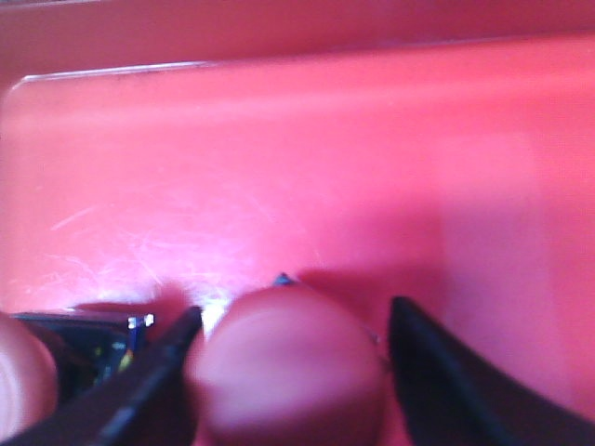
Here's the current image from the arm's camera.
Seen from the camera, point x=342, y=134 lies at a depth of 6.8 inches.
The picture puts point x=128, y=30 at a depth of 6.2 inches.
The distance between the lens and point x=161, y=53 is 6.8 inches.
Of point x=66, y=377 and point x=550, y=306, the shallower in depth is point x=66, y=377.
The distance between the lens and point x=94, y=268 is 6.5 inches.
